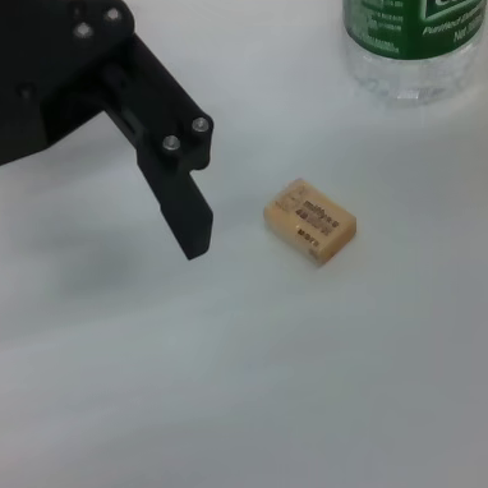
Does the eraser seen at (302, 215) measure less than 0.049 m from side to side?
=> yep
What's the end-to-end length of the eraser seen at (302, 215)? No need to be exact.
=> 0.03 m
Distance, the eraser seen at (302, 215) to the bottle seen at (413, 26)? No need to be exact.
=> 0.08 m
